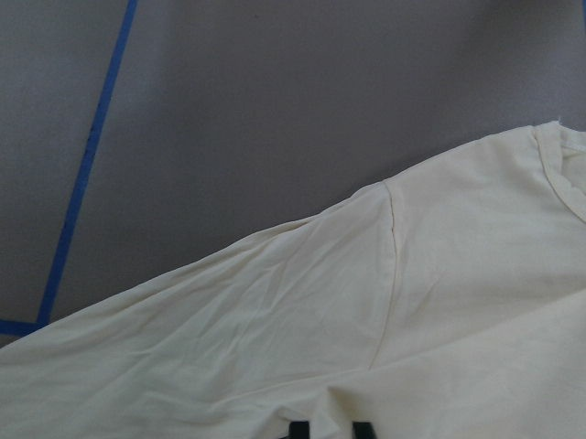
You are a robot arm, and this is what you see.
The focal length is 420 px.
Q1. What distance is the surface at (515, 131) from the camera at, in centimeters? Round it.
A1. Approximately 30 cm.

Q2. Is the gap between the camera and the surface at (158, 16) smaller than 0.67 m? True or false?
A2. True.

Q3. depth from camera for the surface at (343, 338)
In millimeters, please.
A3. Approximately 277 mm.

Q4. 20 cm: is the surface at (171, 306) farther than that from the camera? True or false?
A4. True.

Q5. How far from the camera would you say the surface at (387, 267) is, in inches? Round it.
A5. Approximately 11 in.

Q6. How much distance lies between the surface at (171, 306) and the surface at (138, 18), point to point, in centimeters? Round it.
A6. Approximately 27 cm.

